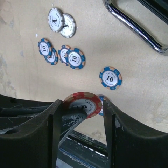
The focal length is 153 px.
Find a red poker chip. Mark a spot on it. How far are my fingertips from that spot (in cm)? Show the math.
Where the fingertips would meet: pixel (82, 102), depth ≈ 15.0 cm
Red poker chip: pixel (83, 102), depth ≈ 14.9 cm
Ahead = object depth - fingertip depth = 14.9 - 15.0 = -0.1 cm
Right of the fingertips ≈ 0.1 cm
Down from the fingertips ≈ 0.1 cm
Straight-line distance = √(ahead² + right² + down²) = √((-0.1)² + 0.1² + 0.1²) = 0.2 cm
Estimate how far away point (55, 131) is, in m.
0.111
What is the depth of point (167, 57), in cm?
19.1
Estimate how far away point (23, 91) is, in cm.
44.9
